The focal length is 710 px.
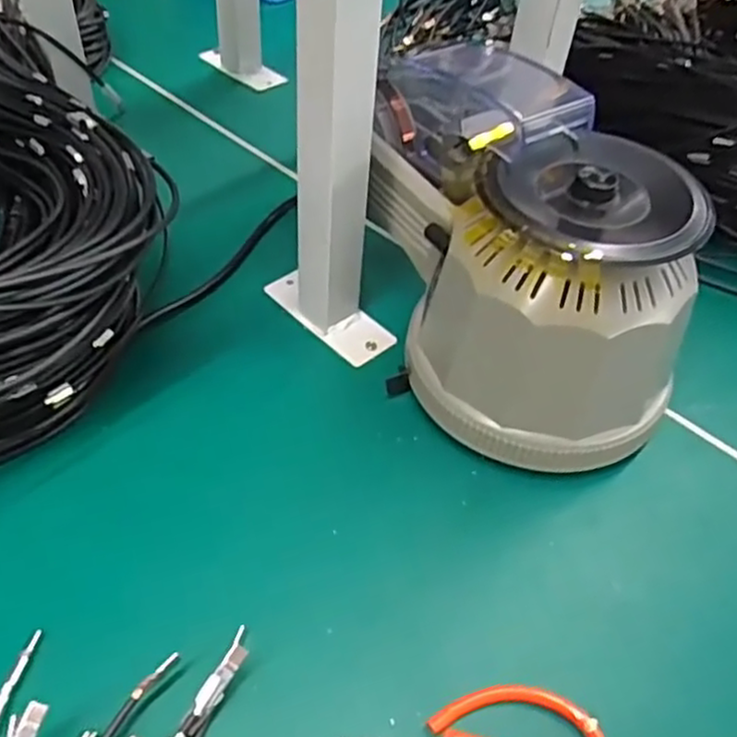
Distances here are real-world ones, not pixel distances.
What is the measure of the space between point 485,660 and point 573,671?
4.4cm

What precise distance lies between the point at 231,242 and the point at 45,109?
15.2cm

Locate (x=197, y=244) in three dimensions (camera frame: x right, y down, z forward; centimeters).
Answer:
(-12.9, -9.3, 53.5)

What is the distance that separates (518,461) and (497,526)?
4.0 cm

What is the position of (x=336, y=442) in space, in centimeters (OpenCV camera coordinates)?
(-1.9, 4.5, 42.8)

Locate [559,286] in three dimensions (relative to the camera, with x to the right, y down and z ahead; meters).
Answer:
(0.093, -0.040, 0.348)

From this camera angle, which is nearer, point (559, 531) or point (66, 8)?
point (559, 531)

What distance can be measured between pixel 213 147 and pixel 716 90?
416 millimetres

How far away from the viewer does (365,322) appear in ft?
1.615

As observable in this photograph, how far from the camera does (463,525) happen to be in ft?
1.291

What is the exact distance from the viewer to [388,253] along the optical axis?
0.515 m

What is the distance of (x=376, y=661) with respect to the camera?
34.2cm

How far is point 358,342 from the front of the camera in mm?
479

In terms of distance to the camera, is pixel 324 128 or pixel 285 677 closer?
pixel 285 677

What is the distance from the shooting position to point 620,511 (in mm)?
413

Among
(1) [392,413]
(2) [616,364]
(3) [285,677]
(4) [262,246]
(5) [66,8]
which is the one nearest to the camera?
(3) [285,677]

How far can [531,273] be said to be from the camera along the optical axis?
35.3 cm

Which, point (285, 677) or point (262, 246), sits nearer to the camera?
point (285, 677)

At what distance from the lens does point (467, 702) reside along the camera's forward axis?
32.5 cm

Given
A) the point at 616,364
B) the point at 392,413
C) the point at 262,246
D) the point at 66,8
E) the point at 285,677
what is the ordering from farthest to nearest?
the point at 66,8, the point at 262,246, the point at 392,413, the point at 616,364, the point at 285,677

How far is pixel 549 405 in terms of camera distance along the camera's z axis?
38.8 cm

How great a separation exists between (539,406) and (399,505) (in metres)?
0.095

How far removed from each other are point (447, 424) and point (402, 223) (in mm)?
135
